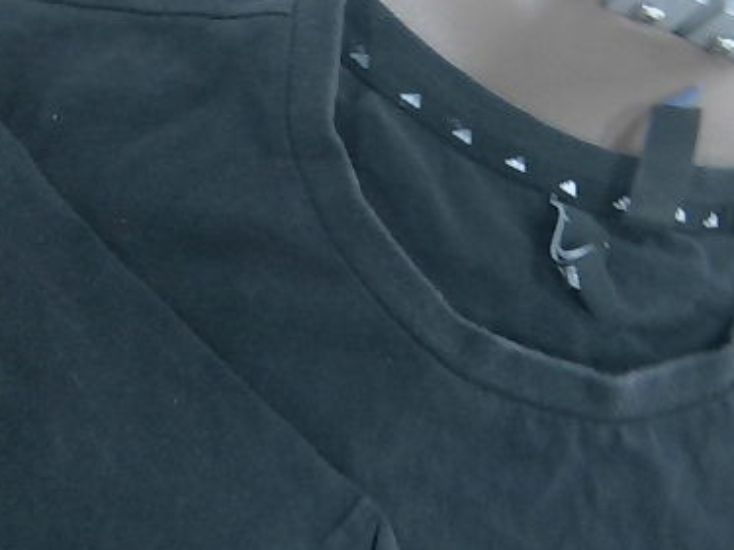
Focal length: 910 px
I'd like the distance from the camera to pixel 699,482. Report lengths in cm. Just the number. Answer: 29.7
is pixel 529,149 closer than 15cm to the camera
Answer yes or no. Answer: no
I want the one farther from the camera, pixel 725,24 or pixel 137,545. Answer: pixel 725,24
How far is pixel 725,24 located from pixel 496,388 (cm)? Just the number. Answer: 15.7
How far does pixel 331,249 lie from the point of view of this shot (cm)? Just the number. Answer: 26.6
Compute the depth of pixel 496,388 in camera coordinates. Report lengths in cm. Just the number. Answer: 27.3
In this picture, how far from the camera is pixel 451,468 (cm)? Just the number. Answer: 26.5
